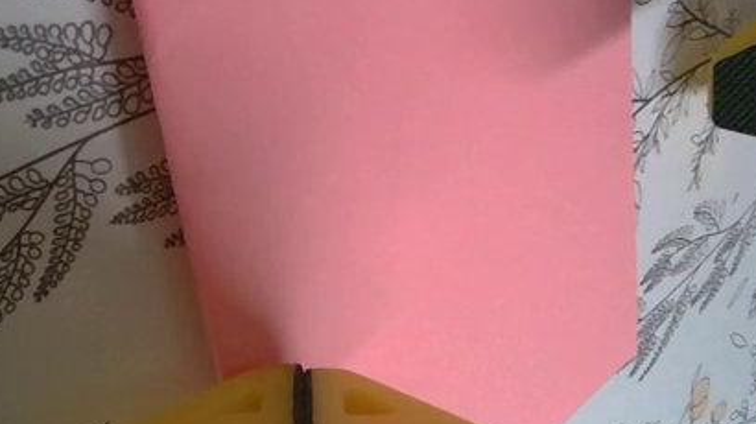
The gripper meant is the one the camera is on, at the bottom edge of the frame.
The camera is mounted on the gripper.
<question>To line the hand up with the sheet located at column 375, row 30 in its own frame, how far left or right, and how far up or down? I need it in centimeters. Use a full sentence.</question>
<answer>Aligning the claw with the sheet located at column 375, row 30 in the gripper's own frame takes 1.0 cm right and 4.2 cm up.</answer>
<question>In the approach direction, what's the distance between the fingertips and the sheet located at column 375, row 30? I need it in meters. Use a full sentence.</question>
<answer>The axial distance from the jaws to the sheet located at column 375, row 30 is 0.028 m.</answer>
